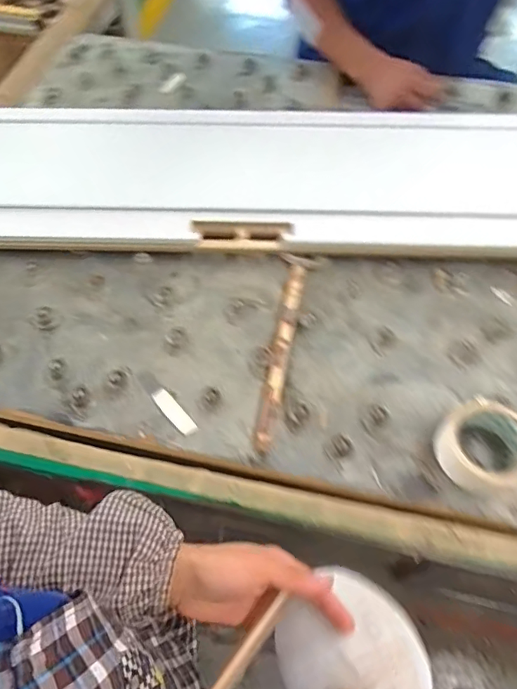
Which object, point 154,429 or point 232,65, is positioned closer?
point 154,429

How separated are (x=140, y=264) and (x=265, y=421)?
0.307 metres

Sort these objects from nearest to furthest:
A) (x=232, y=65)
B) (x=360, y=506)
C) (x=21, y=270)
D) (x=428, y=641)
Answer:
(x=360, y=506) < (x=21, y=270) < (x=232, y=65) < (x=428, y=641)

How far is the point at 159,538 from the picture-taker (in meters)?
0.356

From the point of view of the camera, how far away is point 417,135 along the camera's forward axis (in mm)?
809

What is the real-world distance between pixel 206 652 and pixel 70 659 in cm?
113.5

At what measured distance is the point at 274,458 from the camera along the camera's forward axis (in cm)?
55.6

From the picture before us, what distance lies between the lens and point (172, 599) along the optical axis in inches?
13.79

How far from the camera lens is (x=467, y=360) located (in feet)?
2.109

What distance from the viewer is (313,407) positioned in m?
0.601

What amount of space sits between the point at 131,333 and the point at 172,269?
0.122 meters

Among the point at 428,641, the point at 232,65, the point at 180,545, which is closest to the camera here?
the point at 180,545

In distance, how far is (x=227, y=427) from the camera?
0.574 meters

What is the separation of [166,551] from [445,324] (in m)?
0.485

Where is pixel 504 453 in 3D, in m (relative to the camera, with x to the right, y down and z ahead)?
(0.281, 0.127, 0.577)

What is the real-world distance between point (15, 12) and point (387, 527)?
1420 millimetres

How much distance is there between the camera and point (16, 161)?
2.978 ft

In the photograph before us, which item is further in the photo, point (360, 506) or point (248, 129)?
point (248, 129)

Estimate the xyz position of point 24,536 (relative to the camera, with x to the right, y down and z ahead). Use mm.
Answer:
(-176, 145, 347)

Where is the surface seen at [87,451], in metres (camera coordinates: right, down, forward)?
(-0.205, 0.128, 0.563)

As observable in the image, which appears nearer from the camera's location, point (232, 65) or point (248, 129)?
point (248, 129)

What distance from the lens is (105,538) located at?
349 millimetres

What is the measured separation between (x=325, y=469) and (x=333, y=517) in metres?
0.053
